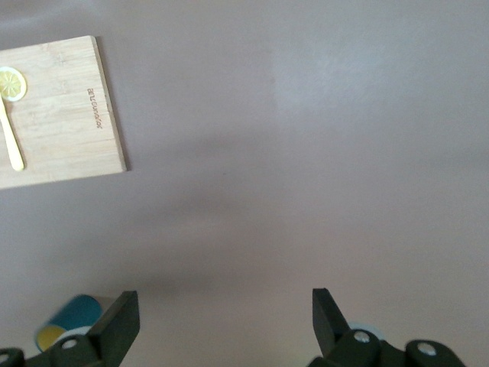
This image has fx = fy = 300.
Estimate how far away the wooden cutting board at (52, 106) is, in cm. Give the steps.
Actual size ~ 23.6 cm
Opposite edges: (43, 43), (63, 180)
Size in the image = sqrt((63 - 43)**2 + (180 - 43)**2) = 138 px
Distance = focal length * actual size / size in the image = 300 * 23.6 / 138 = 51.3 cm
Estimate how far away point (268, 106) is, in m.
0.508
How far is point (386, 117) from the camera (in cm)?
49.7
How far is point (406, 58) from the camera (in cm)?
47.0
